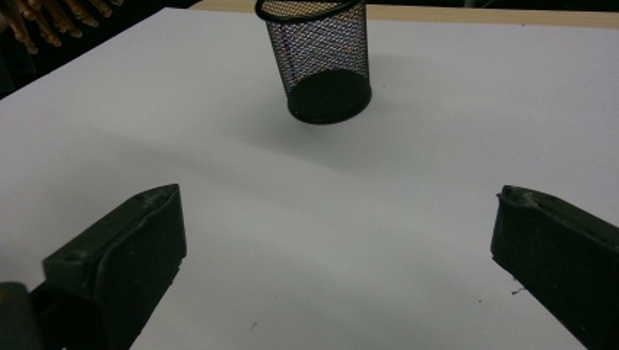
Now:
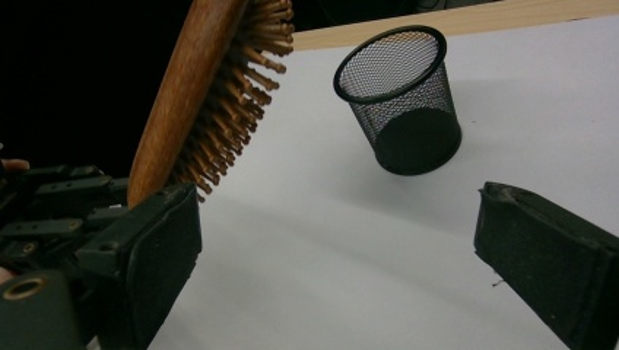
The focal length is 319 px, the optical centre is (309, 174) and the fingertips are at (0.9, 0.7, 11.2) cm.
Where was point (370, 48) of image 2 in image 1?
out of view
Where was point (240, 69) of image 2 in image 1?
out of view
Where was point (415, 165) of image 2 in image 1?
[325, 115]
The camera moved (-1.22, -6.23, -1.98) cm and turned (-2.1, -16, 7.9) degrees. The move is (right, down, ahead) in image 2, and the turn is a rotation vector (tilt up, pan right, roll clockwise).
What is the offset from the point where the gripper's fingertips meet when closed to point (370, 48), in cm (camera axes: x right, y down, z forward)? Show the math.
Match in image 1: out of view, so can't triangulate
Depth ≈ 27.9 cm
Right of the camera = (x - centre x) × depth / focal length = (370 - 309) × 27.9 / 319 = 5.3 cm
Down from the camera = (y - centre y) × depth / focal length = (48 - 174) × 27.9 / 319 = -11.0 cm
Offset = (right, down, depth) - fingertips = (5.3, -11.0, 27.9) - (0.9, 0.7, 11.2) = (4.4, -11.7, 16.7) cm
Is that point where the fingertips would close? no
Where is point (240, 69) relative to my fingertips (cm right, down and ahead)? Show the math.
Match in image 1: out of view, so can't triangulate
Depth ≈ 15.7 cm
Right of the camera = (x - centre x) × depth / focal length = (240 - 309) × 15.7 / 319 = -3.4 cm
Down from the camera = (y - centre y) × depth / focal length = (69 - 174) × 15.7 / 319 = -5.2 cm
Offset = (right, down, depth) - fingertips = (-3.4, -5.2, 15.7) - (0.9, 0.7, 11.2) = (-4.3, -5.9, 4.5) cm
Is that point where the fingertips would close? no
